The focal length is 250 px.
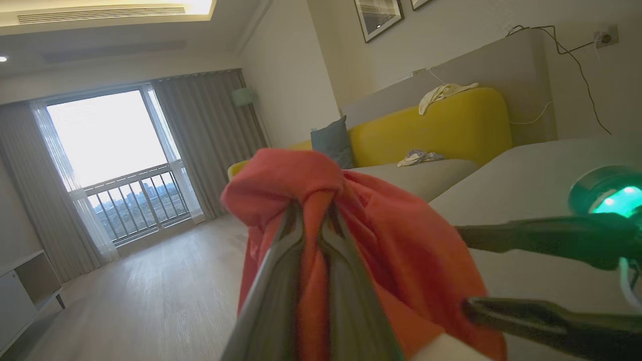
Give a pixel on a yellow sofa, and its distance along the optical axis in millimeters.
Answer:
[451,125], 1281 millimeters

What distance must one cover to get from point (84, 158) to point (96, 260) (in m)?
1.192

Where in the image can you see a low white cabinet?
[19,296]

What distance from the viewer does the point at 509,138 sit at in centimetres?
121.1

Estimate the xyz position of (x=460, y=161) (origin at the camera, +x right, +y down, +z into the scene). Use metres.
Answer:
(0.688, -0.062, 1.188)

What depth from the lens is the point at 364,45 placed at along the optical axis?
2.300m

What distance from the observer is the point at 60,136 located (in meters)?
2.693

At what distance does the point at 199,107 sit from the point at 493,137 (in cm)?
346.4

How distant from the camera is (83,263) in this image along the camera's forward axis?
2590mm

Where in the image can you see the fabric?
[400,241]

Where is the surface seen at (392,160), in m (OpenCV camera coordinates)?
(0.495, -0.089, 1.652)

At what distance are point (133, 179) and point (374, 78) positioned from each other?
10.302 feet

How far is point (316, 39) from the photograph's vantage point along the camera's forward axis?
7.813 ft

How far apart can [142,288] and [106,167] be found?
6.413ft

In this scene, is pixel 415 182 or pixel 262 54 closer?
pixel 415 182

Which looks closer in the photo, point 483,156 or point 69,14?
point 483,156

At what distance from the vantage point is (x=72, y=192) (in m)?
2.714

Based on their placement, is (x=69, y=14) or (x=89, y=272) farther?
(x=89, y=272)

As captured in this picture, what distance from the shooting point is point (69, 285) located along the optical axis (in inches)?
92.78

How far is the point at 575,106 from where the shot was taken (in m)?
1.247
